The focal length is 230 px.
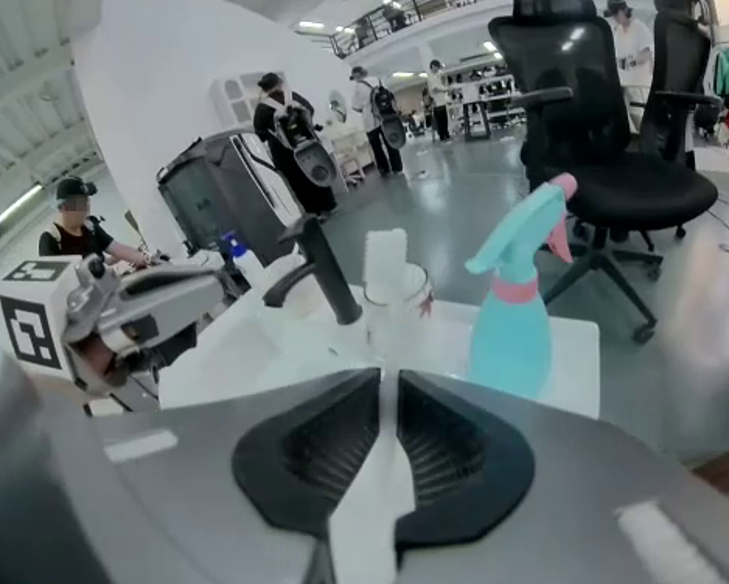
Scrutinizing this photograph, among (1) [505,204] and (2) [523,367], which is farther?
(1) [505,204]

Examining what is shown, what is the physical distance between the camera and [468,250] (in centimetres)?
120.1

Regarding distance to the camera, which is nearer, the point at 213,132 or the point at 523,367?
the point at 523,367

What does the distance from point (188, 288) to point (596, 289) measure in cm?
115.2

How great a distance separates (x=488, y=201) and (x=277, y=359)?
174.6cm

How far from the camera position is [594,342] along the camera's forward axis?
0.630ft

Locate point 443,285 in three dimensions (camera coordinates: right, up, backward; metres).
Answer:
(0.379, 0.028, -1.083)

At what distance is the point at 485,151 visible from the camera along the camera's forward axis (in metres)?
2.645

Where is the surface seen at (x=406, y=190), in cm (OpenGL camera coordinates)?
(44.5, 110.1, -234.7)

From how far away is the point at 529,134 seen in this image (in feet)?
1.448

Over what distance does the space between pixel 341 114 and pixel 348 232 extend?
2654mm

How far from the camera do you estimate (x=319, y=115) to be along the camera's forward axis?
9.404 ft

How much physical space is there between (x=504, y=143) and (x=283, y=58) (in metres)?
3.479

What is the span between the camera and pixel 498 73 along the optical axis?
3.073 metres

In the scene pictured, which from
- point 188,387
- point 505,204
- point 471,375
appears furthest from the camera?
point 505,204

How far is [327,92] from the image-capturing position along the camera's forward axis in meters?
2.886

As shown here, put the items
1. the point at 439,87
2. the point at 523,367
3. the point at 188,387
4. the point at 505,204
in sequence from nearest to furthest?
the point at 523,367 → the point at 188,387 → the point at 505,204 → the point at 439,87

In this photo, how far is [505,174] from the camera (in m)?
1.811

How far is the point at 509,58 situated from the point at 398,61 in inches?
215.90

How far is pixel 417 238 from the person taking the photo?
1501 mm

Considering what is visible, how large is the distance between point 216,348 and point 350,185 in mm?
3282

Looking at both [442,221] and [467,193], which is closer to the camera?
[442,221]

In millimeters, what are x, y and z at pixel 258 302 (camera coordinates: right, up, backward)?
(-254, -28, -550)
